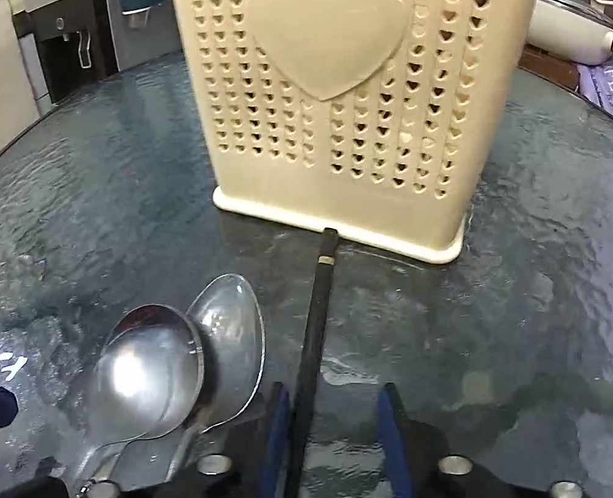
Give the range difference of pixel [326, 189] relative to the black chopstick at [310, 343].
1.0 inches
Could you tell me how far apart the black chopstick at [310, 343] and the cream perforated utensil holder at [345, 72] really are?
4.1 inches
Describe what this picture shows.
A dark, glossy tabletop holds a cream perforated holder with a heart design, a thin black stick and some metal spoons, with dark gripper fingers at the bottom edge.
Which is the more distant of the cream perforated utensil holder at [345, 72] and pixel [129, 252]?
pixel [129, 252]
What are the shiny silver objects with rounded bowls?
Metal spoons
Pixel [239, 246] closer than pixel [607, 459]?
no
